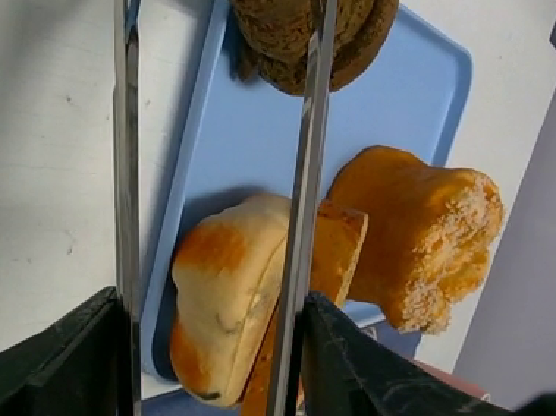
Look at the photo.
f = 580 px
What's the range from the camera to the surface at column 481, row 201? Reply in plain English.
From the look of it, the surface at column 481, row 201 is 34.6cm from the camera.
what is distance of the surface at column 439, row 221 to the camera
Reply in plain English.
The surface at column 439, row 221 is at a depth of 33.0cm.
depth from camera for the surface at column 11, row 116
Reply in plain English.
The surface at column 11, row 116 lies at roughly 18.6cm from the camera.
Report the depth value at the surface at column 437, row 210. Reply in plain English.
The camera is separated from the surface at column 437, row 210 by 33.3cm.
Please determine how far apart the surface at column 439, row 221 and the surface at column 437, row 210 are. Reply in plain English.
A straight line from the surface at column 439, row 221 to the surface at column 437, row 210 would be 0.7cm long.
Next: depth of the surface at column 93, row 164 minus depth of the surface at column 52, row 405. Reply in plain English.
Measured from the camera, the surface at column 93, row 164 sits behind the surface at column 52, row 405 by 13.3cm.
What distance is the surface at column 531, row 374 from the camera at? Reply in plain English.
The surface at column 531, row 374 has a depth from the camera of 84.2cm.
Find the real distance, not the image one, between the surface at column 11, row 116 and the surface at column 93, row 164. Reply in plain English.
The estimated distance from the surface at column 93, row 164 to the surface at column 11, row 116 is 4.0cm.
